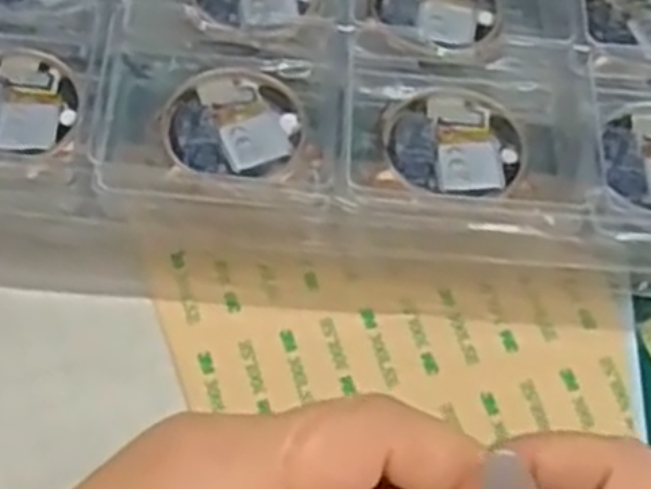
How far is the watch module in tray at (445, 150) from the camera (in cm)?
32.2
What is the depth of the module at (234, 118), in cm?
32.1
